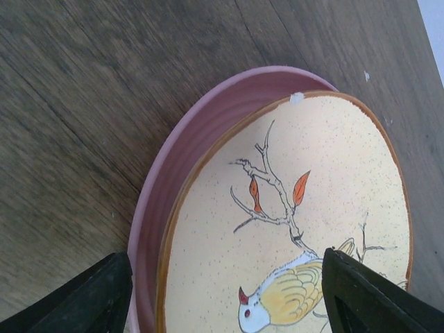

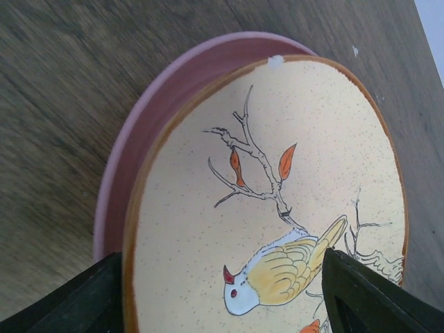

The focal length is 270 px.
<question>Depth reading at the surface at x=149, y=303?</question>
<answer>9.0 cm</answer>
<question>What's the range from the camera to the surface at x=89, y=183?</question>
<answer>11.6 cm</answer>
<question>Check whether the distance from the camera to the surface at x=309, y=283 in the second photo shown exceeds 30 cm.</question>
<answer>nope</answer>
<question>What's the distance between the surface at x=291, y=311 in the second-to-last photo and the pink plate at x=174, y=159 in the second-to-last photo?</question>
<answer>10.1 cm</answer>
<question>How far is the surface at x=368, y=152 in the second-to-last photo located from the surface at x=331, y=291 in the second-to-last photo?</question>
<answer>10.9 cm</answer>
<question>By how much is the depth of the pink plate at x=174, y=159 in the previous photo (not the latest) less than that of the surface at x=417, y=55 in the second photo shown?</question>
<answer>20.3 cm</answer>
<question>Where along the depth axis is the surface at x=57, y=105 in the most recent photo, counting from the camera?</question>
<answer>10.9 cm</answer>
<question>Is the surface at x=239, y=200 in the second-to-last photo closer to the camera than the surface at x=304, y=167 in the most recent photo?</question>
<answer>yep</answer>
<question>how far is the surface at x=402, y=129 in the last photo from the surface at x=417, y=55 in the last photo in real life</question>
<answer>10.6 cm</answer>
